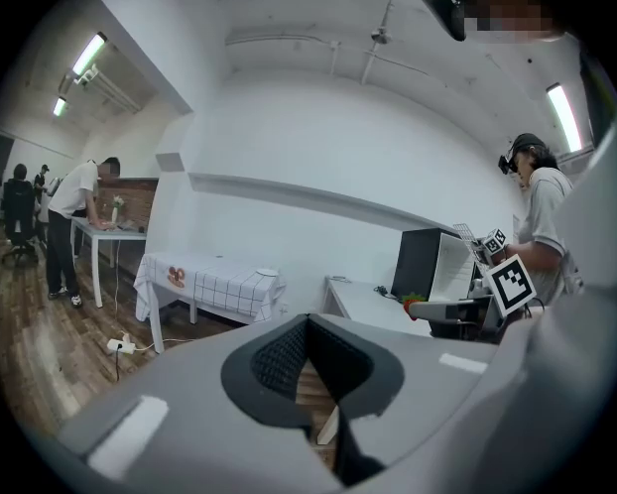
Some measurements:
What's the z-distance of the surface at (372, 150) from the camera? About 1183mm.
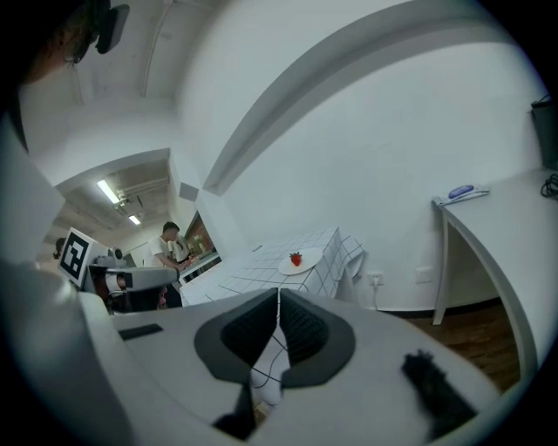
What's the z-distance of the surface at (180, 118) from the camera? About 1086mm.
